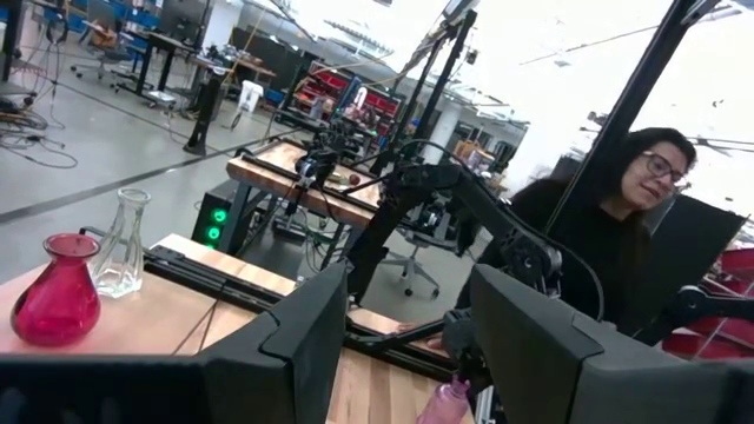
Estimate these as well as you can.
Side of the red vase with respect to the end effector: left or right? left
Do the fingers need to come up or go down in the wrist cam's view to aim at the red vase? down
Depth estimate for the red vase, please. (in cm) 35.9
